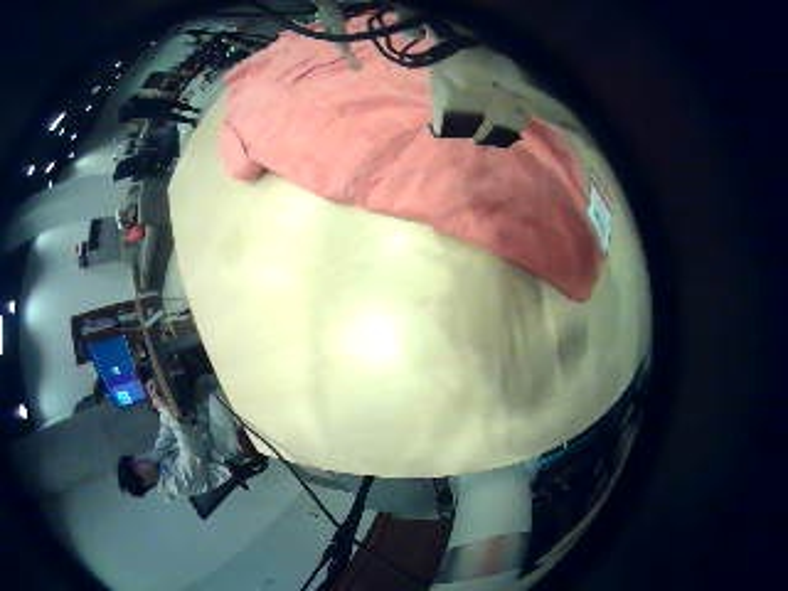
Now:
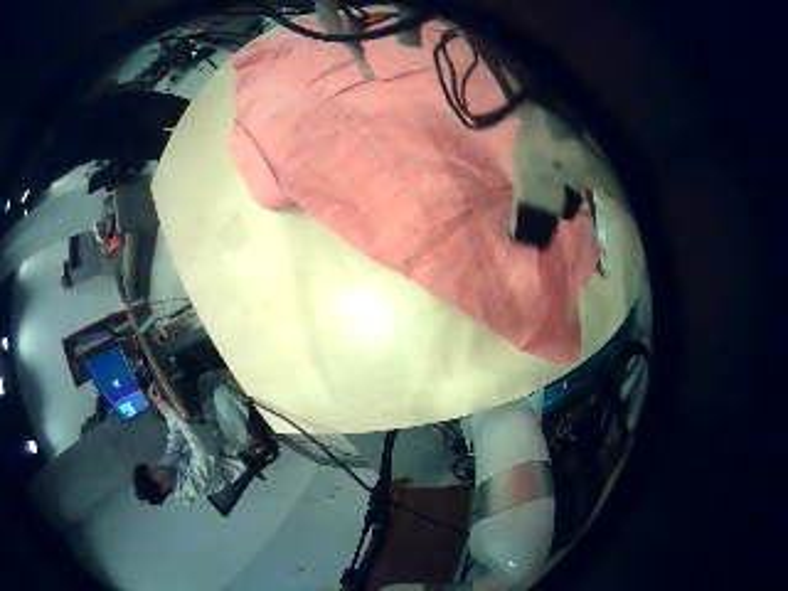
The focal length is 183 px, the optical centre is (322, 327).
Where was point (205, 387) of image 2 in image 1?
[202, 389]
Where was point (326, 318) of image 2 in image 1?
[314, 352]
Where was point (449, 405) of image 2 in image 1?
[440, 463]
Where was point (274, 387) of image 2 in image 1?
[258, 409]
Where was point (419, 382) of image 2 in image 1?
[410, 437]
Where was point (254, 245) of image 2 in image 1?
[250, 261]
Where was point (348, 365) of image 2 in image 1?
[334, 405]
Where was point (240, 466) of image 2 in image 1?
[225, 473]
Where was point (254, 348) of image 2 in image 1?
[243, 367]
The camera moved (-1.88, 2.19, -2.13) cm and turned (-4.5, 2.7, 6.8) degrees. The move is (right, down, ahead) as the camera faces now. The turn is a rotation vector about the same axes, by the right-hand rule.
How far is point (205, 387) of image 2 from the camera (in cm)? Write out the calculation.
Match in image 1: (202, 389)
Lens distortion: too large to triangulate
Depth by eye ≈ 114.6 cm
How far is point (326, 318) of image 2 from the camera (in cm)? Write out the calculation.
Match in image 1: (314, 352)
Lens distortion: small
Without the rotation = (314, 352) rotated by (4.5, -2.7, -6.8) degrees = (308, 339)
Disparity in y = 339 - 318 = 21 px
Pixels from centre = 339 - 327 = 12 px
Depth = (focal length * move down - pixels from centre * move ahead) / disparity = (183 * 2.19 - 12 * (-2.13)) / 21 = (400.77 - (-25.56)) / 21 = 426.33 / 21 = 20.3 cm
